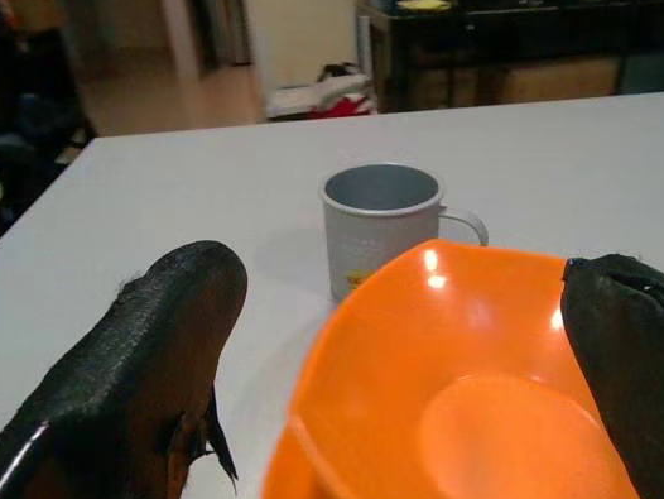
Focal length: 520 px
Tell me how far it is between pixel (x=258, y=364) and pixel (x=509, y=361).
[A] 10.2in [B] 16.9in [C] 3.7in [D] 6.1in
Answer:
[D]
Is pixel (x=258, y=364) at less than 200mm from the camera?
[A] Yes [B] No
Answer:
[B]
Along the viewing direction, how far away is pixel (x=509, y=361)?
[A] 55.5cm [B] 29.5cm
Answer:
[B]
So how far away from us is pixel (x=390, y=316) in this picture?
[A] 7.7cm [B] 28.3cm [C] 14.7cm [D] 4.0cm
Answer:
[B]
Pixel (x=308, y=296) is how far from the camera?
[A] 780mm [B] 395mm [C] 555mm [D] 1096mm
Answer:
[B]
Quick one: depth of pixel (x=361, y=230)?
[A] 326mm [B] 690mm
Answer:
[A]
